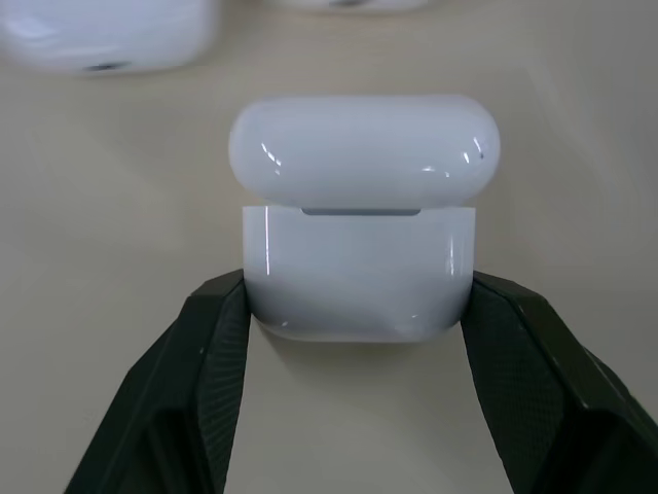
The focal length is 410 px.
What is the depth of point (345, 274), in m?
0.08
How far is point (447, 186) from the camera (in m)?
0.07
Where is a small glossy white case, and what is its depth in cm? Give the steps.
Position in the image: (362, 256)
Edges: (364, 97), (364, 341)
Apparent size = 341 - 97 = 244 px
Actual size ≈ 4.9 cm
Distance from the camera = focal length × actual size / apparent size = 410 × 4.9 / 244 = 8.2 cm
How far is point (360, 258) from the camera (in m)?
0.08
